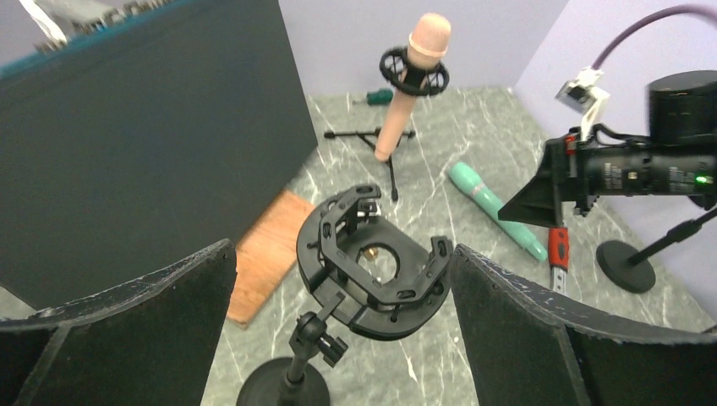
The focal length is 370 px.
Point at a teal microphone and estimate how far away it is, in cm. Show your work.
Location: (467, 179)
Endpoints: (453, 166), (545, 259)
Apparent size = √((545 − 453)² + (259 − 166)²) = 131 px
True size ≈ 23.5 cm
Depth = focal length × true size / apparent size = 370 × 23.5 / 131 = 66.4 cm
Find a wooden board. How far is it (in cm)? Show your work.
Location: (267, 244)
Endpoints: (242, 240), (286, 273)
Apparent size = √((286 − 242)² + (273 − 240)²) = 55 px
True size ≈ 8.3 cm
Depth = focal length × true size / apparent size = 370 × 8.3 / 55 = 55.8 cm
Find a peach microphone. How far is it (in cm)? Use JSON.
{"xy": [429, 37], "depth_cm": 43.4}
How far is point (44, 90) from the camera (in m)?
0.289
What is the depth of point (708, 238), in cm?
68.5
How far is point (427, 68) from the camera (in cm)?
46.1
